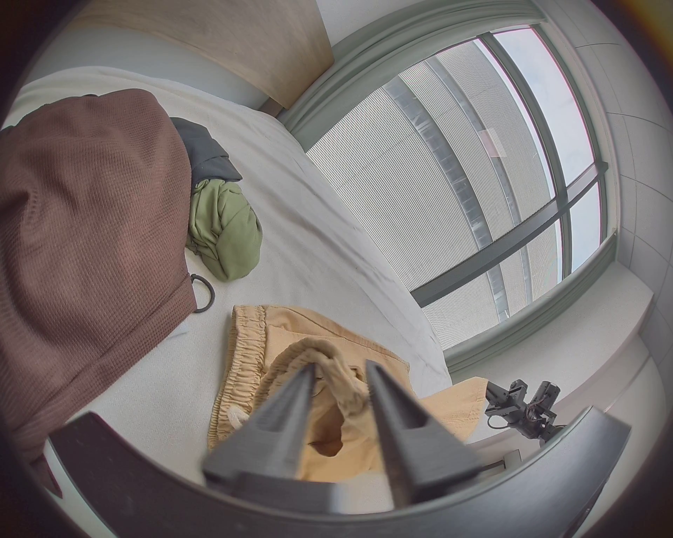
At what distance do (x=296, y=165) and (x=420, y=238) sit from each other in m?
0.98

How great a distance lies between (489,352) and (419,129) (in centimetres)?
202.8

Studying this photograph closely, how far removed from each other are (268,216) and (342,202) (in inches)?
28.31

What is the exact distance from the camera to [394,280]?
0.99m

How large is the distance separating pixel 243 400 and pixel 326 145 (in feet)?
4.08

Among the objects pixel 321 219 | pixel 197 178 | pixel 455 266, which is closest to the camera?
pixel 197 178

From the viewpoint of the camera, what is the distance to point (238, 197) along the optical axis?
7.89 inches

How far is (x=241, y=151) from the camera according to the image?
1.096 feet

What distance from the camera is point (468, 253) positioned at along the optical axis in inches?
48.54

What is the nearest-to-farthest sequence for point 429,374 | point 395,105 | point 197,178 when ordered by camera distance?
point 197,178
point 429,374
point 395,105

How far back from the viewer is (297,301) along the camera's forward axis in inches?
10.63

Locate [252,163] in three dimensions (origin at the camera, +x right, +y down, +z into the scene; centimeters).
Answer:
(-18.7, -23.6, 34.7)

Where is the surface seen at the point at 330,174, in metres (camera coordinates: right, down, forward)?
(-0.040, -0.611, 1.081)

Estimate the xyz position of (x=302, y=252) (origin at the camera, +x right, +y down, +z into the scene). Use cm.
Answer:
(-6.5, -3.5, 35.0)

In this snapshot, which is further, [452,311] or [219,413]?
[452,311]

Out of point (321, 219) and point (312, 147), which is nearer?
point (321, 219)

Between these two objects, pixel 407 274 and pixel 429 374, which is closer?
pixel 429 374

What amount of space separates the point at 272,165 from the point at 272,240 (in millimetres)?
279

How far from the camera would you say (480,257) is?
118.8 centimetres

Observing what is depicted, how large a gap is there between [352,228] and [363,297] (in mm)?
427

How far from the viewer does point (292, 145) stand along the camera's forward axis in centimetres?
75.4

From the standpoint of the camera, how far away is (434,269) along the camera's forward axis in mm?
1334

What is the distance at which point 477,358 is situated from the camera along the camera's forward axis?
4.661 ft
